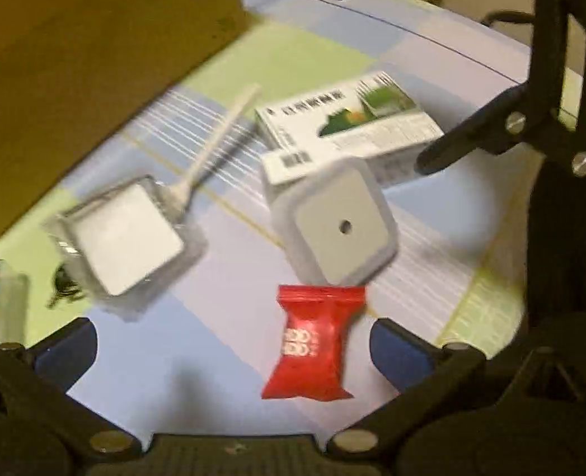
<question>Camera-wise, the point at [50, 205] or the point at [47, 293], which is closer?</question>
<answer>Pretty sure it's the point at [47, 293].</answer>
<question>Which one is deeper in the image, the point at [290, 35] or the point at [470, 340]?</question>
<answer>The point at [290, 35] is the more distant one.</answer>
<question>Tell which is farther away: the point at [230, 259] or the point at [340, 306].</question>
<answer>I think the point at [230, 259].</answer>
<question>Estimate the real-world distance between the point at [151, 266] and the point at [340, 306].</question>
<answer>I'd say 11.2 cm.</answer>
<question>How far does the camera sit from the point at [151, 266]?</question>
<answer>The camera is 23.7 cm from the point at [151, 266].</answer>
